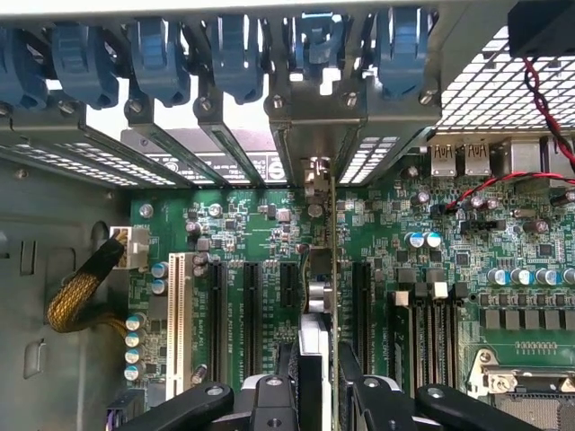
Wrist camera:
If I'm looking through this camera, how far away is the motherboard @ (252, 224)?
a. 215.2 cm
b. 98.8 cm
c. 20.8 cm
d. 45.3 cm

c

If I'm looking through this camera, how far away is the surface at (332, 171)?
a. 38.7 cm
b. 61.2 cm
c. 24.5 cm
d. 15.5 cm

d

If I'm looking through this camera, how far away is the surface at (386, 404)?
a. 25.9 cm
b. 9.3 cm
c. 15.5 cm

b

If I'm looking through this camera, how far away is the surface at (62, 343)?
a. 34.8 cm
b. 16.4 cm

b

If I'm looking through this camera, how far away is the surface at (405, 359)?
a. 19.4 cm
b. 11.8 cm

a

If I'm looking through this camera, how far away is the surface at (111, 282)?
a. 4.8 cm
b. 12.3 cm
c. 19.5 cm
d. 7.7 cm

c

